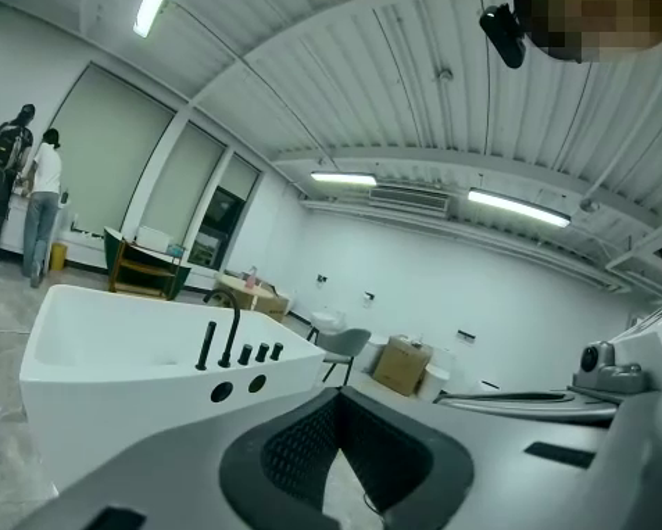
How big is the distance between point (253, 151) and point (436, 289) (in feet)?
12.832

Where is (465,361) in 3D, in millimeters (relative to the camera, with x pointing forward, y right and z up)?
(2637, 2056, -1419)

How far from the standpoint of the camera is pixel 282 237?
4.505 meters

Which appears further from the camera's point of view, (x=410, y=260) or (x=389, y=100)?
(x=410, y=260)

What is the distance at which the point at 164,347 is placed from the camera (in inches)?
39.07

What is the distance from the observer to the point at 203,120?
2.596 meters

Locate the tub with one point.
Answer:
(107, 354)

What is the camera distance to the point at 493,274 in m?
2.775

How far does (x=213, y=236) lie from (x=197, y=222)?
459 millimetres

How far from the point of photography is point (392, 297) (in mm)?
3460

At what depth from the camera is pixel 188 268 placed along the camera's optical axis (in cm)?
247.0

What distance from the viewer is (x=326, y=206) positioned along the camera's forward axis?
13.653 ft

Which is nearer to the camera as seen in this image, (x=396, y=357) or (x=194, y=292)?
(x=396, y=357)

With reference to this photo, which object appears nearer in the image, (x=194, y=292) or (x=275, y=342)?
(x=275, y=342)

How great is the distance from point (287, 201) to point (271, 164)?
0.946 metres

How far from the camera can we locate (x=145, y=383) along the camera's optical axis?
440 millimetres

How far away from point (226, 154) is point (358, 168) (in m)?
2.135

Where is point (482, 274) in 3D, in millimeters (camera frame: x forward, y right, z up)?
(2860, 2360, -89)
